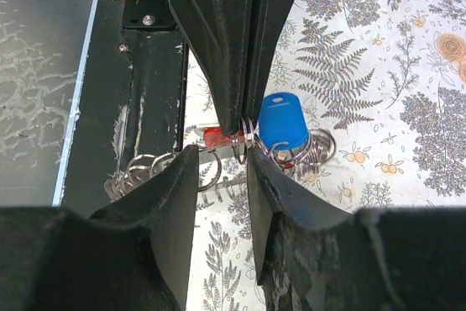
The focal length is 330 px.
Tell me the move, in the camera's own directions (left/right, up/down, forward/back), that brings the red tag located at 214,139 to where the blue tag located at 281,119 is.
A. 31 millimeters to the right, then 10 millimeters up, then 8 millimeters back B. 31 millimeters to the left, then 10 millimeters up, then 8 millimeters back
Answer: A
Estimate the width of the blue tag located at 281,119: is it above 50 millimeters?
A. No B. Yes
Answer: A
